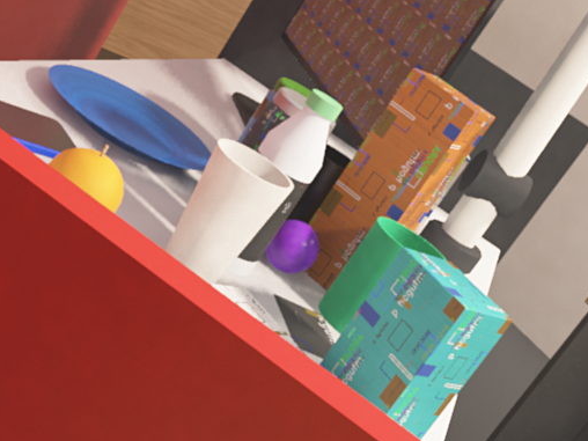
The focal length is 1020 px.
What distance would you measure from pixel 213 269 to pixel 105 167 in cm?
13.0

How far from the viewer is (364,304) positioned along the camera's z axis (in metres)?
0.80

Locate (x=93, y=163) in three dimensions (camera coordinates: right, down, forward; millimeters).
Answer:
(-152, -43, 764)

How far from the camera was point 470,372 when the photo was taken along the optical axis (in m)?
0.80

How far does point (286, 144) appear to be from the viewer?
865 millimetres

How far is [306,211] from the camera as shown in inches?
41.40

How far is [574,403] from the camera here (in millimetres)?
2183

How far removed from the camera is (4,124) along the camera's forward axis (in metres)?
0.86

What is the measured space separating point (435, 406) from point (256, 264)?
23.5 cm

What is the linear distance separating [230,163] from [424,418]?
251mm

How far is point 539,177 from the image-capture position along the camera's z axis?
5.384ft

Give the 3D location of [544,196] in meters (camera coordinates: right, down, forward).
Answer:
(0.401, -0.039, 1.644)

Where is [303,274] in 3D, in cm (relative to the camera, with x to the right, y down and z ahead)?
(1.0, 5.4, 100.6)

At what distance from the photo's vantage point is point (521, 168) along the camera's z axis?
1.35 meters

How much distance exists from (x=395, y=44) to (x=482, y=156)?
200 mm

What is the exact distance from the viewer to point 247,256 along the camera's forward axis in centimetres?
89.6
